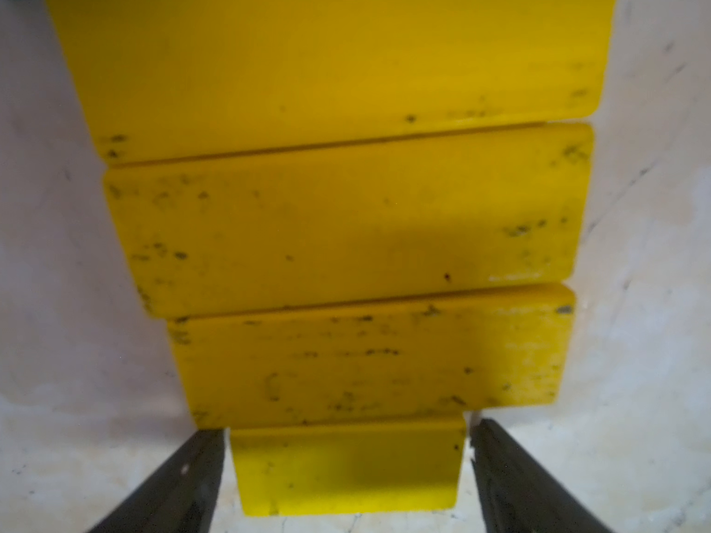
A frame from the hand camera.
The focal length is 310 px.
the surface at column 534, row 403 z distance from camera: 0.080 m
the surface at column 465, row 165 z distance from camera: 0.059 m
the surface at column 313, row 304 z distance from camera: 0.067 m
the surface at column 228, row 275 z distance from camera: 0.063 m
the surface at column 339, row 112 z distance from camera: 0.054 m
